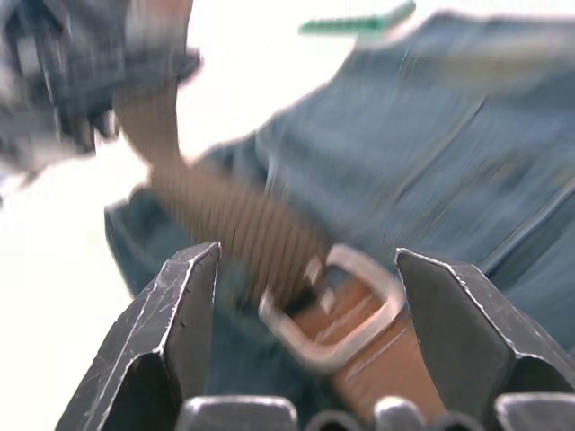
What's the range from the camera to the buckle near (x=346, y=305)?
14.2 cm
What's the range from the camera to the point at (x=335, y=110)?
30.7 cm
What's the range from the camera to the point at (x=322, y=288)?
15.2 cm
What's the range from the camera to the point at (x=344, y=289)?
14.8 cm
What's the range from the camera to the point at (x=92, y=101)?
16.7 cm
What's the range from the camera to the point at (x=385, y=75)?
32.9 cm
